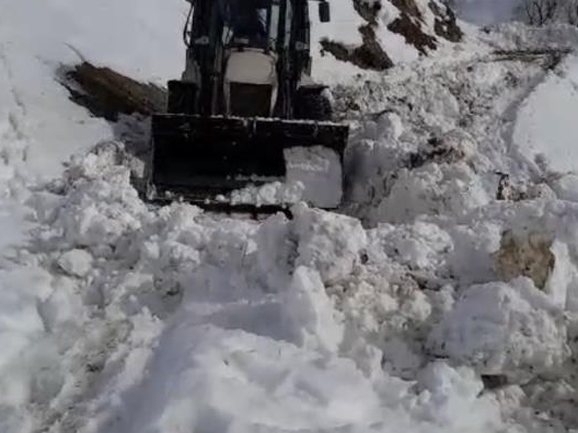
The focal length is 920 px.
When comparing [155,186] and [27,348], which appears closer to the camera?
[27,348]

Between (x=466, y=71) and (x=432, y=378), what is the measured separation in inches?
672

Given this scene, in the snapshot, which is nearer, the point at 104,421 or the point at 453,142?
the point at 104,421

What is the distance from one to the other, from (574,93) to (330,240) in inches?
628

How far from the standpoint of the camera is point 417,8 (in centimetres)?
3286

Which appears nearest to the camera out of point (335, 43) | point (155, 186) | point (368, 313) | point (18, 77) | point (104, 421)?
point (104, 421)

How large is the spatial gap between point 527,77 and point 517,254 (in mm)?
16247

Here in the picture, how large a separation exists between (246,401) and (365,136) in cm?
706

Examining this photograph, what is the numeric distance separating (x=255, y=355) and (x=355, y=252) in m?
1.24

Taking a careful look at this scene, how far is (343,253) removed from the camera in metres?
5.64

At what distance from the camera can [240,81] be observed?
35.3 feet

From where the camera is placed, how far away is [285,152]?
381 inches

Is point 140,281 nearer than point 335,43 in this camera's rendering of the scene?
Yes

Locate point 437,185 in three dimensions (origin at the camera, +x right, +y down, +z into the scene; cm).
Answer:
(136, -29, 847)

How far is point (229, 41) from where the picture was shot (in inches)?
442

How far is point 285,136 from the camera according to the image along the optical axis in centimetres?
964

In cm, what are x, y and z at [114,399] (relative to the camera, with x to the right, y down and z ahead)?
(-89, 93, 466)

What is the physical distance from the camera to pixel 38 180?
8.43 metres

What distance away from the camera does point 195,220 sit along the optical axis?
692 centimetres

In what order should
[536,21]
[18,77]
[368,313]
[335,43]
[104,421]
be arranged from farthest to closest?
[536,21] > [335,43] > [18,77] > [368,313] > [104,421]

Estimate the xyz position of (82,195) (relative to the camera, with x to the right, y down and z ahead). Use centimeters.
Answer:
(-162, -17, 720)

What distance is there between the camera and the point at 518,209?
21.6ft

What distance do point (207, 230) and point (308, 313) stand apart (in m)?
1.73
